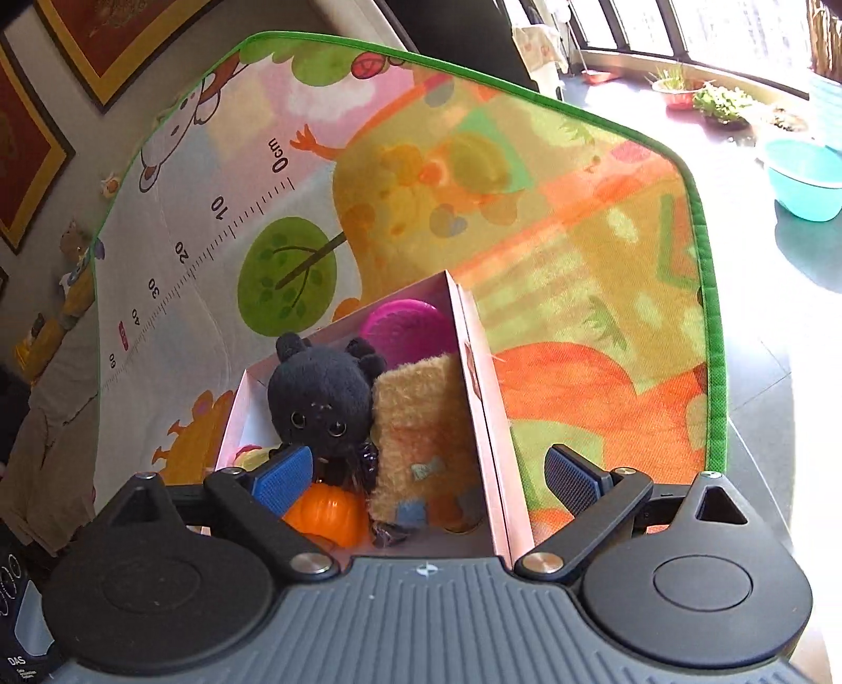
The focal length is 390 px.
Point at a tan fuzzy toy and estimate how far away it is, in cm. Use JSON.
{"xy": [428, 478], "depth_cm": 19.6}
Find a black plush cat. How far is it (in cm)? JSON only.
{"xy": [331, 395], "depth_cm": 20.4}
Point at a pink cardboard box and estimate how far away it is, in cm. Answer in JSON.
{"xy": [501, 488], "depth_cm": 14.6}
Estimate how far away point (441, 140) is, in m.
0.354
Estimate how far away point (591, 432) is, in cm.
21.2
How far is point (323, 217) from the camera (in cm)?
40.9
